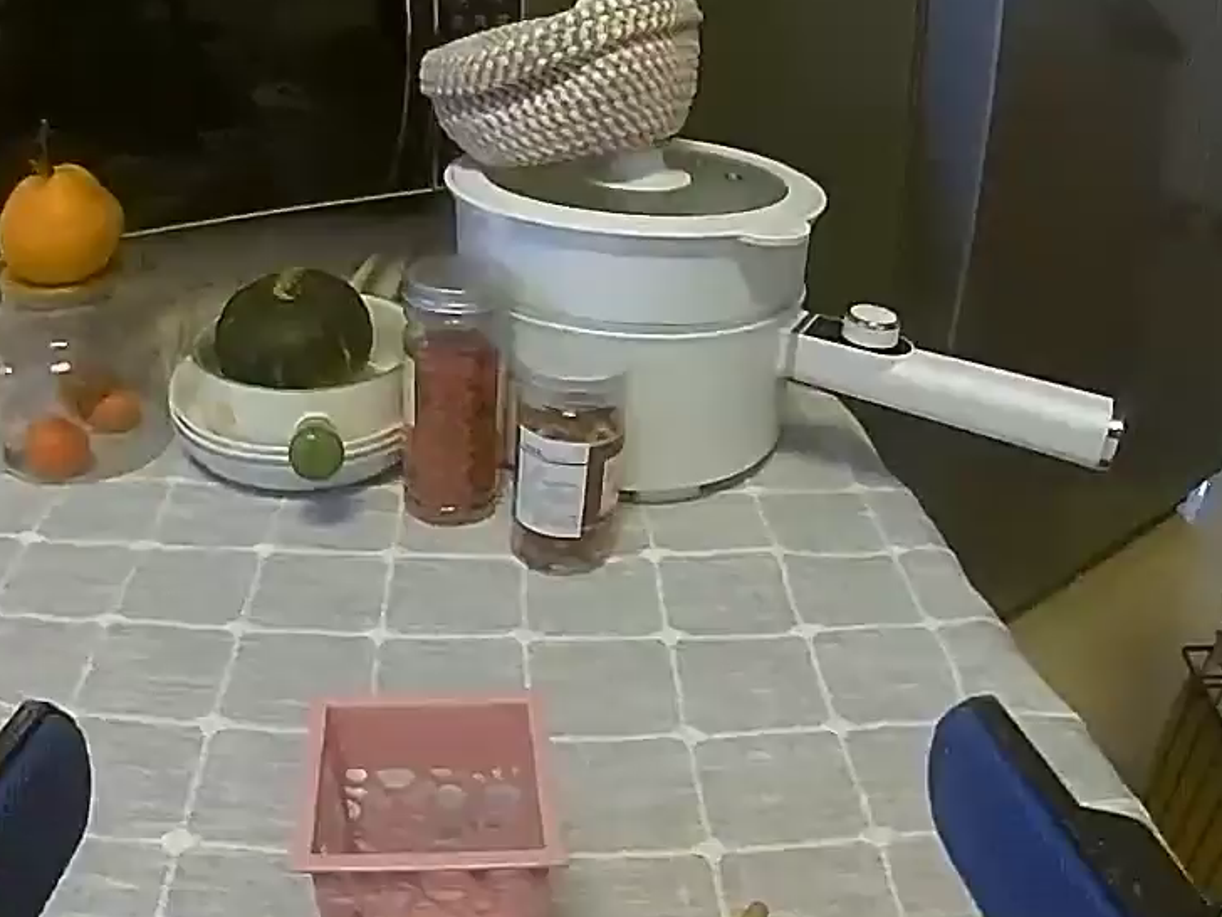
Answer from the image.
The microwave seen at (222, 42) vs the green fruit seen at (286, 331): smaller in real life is the green fruit.
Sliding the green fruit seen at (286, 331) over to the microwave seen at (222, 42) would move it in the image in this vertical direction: up.
